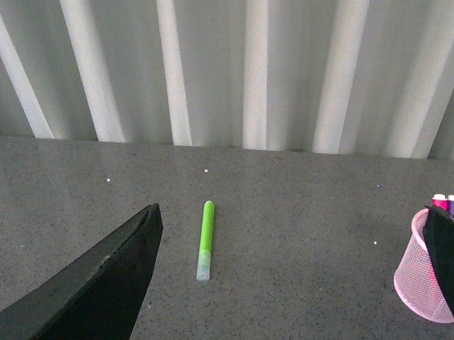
the lime-green marker horizontal offset from tool tip - Left 84 millimetres.
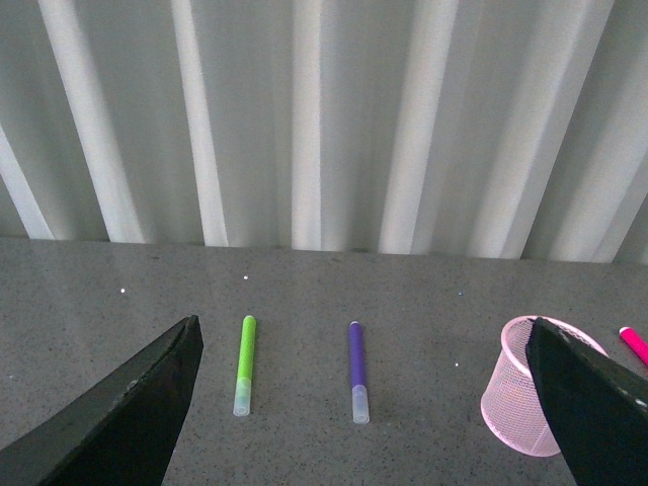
the lime-green marker horizontal offset from tool tip - Left 95 millimetres.
